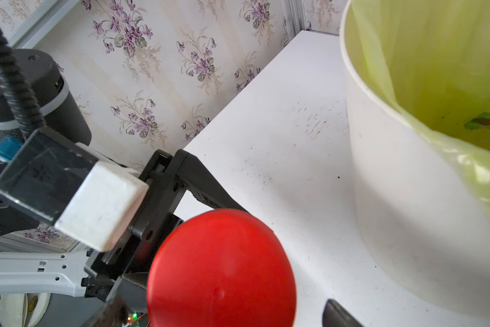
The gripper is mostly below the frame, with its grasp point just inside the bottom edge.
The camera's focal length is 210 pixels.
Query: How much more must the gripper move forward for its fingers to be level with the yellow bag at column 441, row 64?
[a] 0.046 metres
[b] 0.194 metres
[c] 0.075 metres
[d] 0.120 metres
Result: b
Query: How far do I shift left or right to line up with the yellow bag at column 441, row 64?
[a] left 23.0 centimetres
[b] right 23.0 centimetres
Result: b
